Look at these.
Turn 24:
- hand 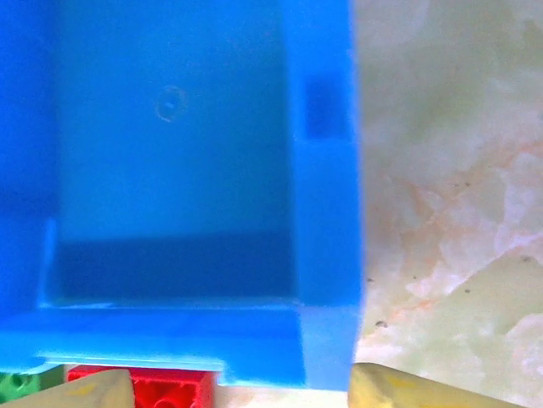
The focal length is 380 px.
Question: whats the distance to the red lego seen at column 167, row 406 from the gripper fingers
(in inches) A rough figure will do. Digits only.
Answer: 3

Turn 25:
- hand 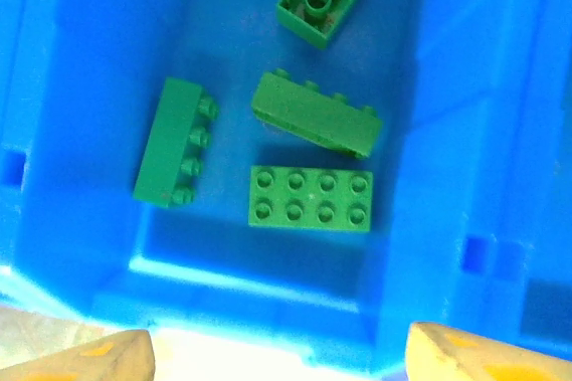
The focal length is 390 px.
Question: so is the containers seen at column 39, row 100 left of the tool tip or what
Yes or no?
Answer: Yes

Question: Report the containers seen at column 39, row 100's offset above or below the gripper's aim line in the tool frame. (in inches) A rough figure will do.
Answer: up: 2

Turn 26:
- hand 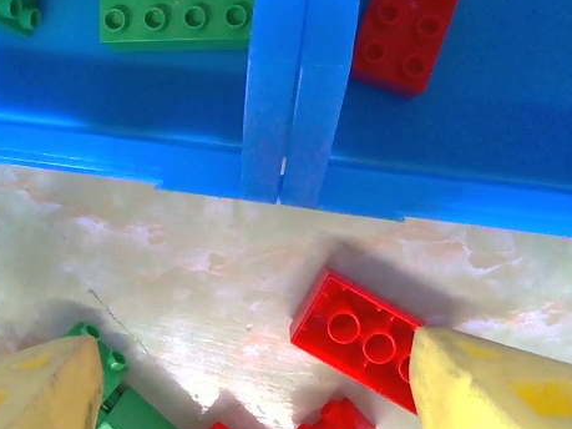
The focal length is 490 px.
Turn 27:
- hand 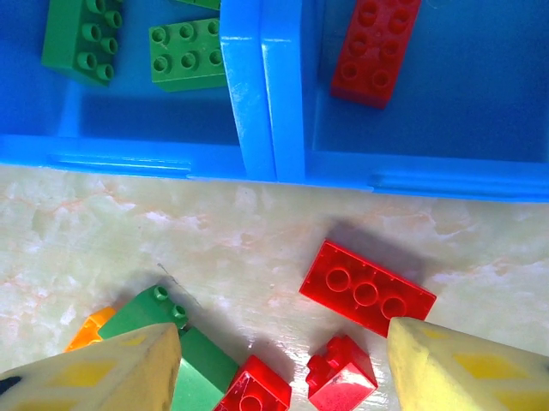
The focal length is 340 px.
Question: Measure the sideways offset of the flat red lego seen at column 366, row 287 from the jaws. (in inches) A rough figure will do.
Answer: right: 2

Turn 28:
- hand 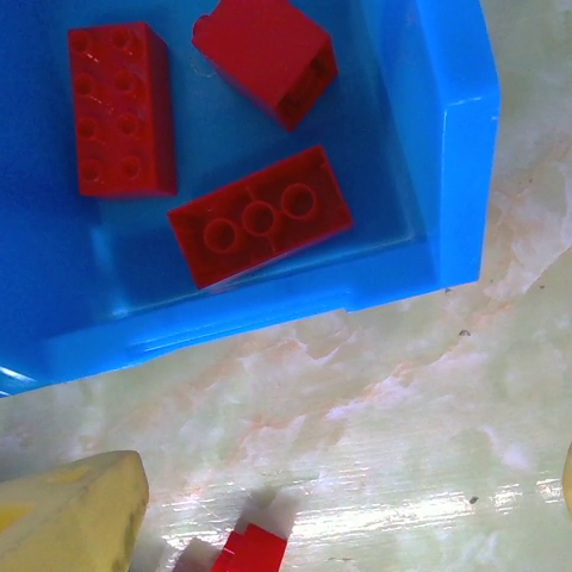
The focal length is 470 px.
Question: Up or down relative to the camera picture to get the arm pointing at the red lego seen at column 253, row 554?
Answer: down

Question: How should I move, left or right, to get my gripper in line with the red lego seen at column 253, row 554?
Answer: left

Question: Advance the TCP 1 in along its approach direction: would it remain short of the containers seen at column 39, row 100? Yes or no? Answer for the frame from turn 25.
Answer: Yes

